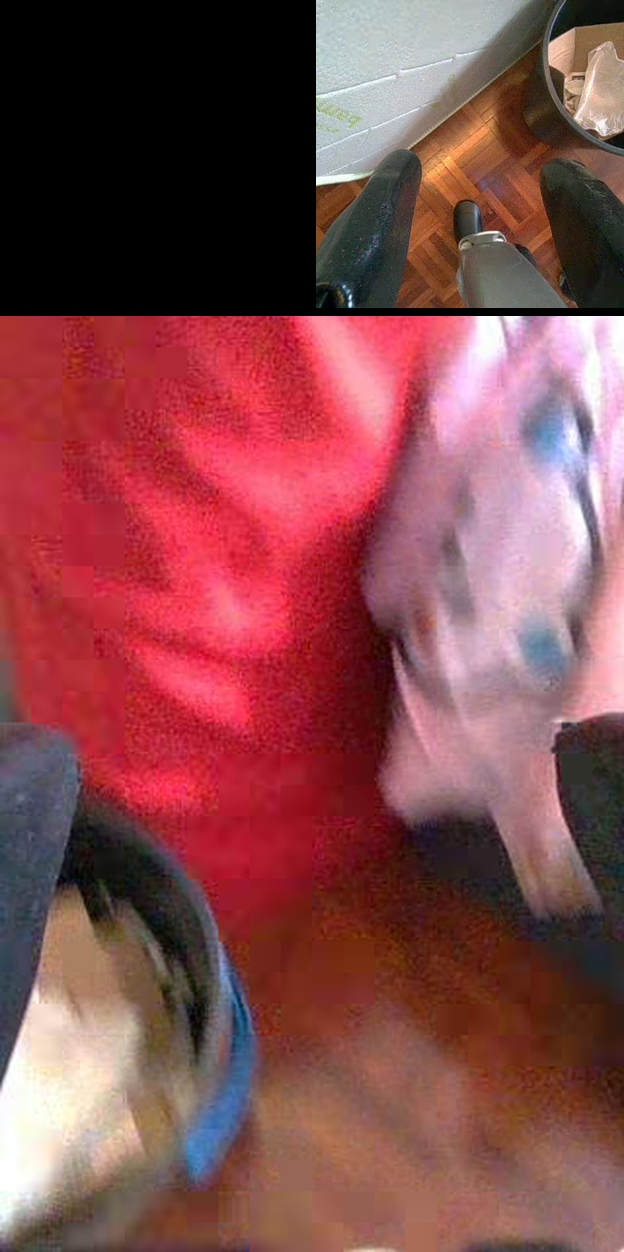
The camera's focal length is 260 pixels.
Operator: how much farther is the parquet floor at (466, 161) compared to the spot at (346, 212)
Robot: 588mm
Operator: From this vantage point, how far off is the spot at (465, 122)?
Robot: 657mm
Operator: Could you estimate how far the spot at (427, 141) is from the camera?
Robot: 651mm
